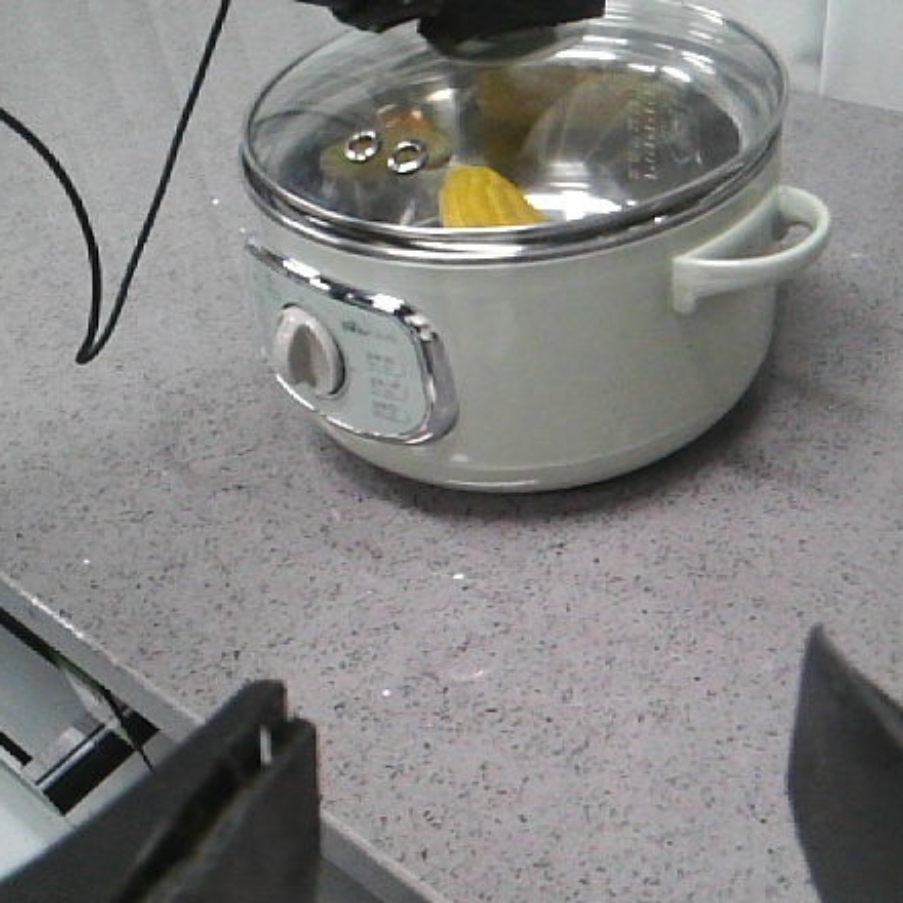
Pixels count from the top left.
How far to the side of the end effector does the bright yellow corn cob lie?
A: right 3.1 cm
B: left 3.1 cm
B
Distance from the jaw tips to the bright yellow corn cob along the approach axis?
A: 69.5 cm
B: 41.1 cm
B
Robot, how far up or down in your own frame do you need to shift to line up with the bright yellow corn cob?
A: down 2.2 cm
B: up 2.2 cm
B
